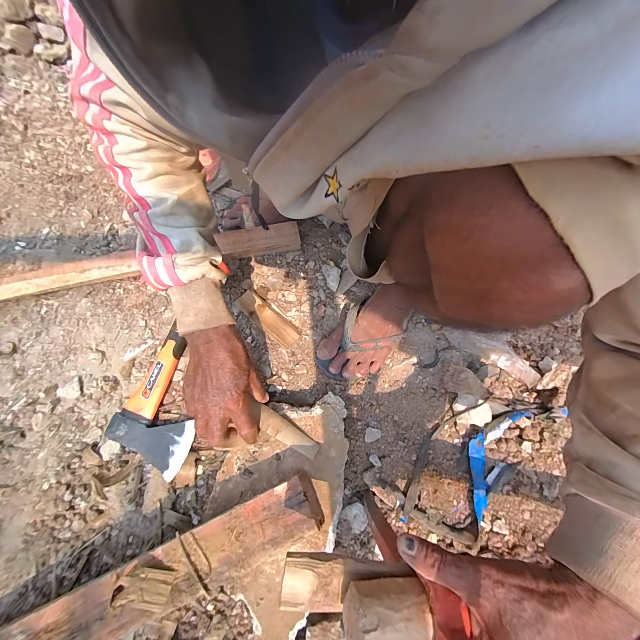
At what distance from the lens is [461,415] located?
0.471 m

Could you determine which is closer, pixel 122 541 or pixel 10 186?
pixel 122 541

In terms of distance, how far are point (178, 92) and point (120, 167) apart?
0.205 metres

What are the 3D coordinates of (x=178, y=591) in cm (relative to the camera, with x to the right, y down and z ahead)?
(-16.0, 30.9, 32.9)

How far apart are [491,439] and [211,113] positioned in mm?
550

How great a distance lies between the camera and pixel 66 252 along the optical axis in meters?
0.622

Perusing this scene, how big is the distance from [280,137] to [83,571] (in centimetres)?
62.2

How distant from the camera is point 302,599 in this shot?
0.241 metres

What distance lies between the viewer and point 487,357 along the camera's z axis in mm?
508

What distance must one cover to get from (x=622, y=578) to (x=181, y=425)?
0.498 metres

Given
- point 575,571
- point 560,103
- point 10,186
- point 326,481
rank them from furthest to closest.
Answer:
point 10,186 → point 326,481 → point 575,571 → point 560,103

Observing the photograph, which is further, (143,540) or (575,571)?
(143,540)

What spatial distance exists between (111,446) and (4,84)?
4.206 ft

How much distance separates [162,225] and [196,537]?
0.363 m

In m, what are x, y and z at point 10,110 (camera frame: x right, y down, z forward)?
(-0.947, -0.639, 0.884)

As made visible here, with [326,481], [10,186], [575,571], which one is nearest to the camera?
[575,571]

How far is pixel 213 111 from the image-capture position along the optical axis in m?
0.165

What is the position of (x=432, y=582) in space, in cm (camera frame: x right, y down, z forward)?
(8.8, 20.5, 22.7)

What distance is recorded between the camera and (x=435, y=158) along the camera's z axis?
9.8cm

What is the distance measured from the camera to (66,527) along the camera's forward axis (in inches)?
17.10

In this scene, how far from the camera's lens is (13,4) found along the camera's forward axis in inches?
37.38

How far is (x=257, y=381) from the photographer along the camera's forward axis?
1.290 feet

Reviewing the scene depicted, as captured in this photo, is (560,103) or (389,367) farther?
(389,367)
